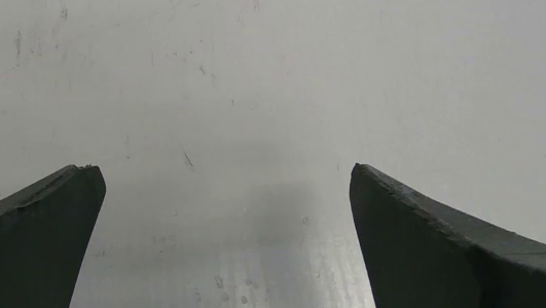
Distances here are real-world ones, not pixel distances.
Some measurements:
distance the spot at (52, 65) to the spot at (238, 286): 13.7 cm.
the spot at (523, 252) camera range: 8.3 cm.
distance camera to the spot at (52, 65): 20.6 cm.
sensor-to-spot at (429, 115) distance: 22.7 cm.
farther of the spot at (487, 69) and the spot at (238, 286): The spot at (487, 69).
the spot at (337, 181) depth value: 21.5 cm.
